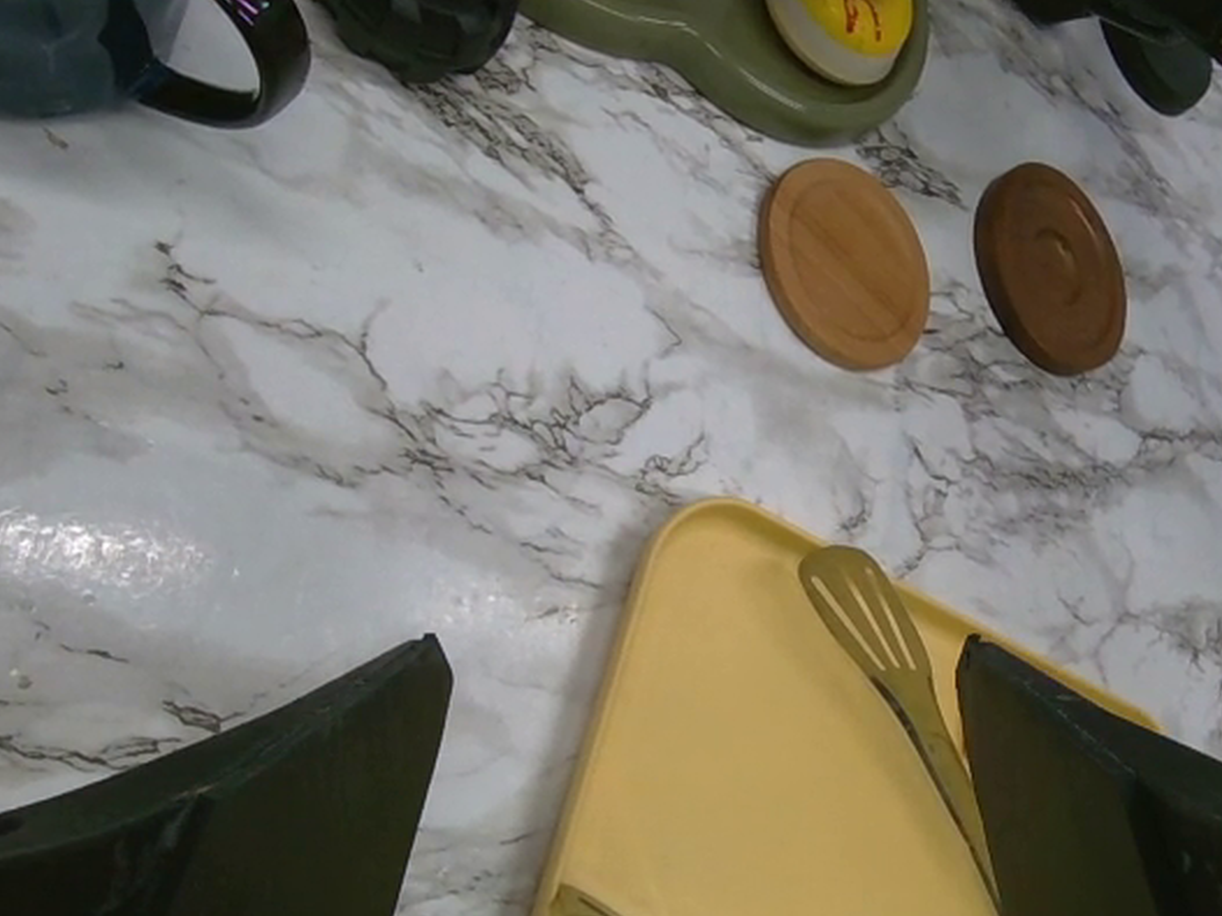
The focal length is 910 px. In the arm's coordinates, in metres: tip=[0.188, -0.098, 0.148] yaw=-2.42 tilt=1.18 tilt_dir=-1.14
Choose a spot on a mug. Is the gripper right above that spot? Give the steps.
Mug: at (75, 47)
Spot straight below the gripper: (442, 702)
Gap right in the picture ≈ -0.104 m
Gap up in the picture ≈ 0.139 m
Picture right, in the arm's axes = (cos(yaw), sin(yaw)) = (cos(-2.42), sin(-2.42)) = (-0.751, -0.661)
Picture up, in the arm's axes = (-sin(yaw), cos(yaw)) = (0.661, -0.751)
Move = gap right × picture right + gap up × picture up = -0.104 × (-0.751, -0.661) + 0.139 × (0.661, -0.751) = (0.170, -0.036) m
Target = tip + move = (0.188, -0.098) + (0.170, -0.036) = (0.358, -0.134) m
Length of the move = √(0.170² + (-0.036)²) = 0.174 m
Lined up (within 0.02 m)? 0.174 ≥ 0.02, so no
